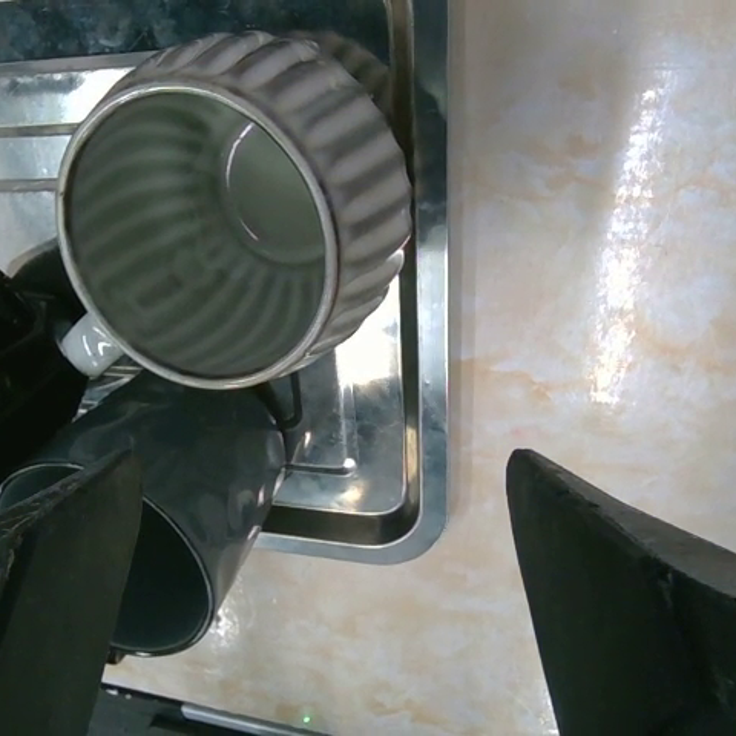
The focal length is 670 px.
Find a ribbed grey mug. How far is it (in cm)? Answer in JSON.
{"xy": [233, 192], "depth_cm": 24.9}
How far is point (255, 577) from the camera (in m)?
0.350
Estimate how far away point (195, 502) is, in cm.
23.1
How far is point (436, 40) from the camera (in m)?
0.203
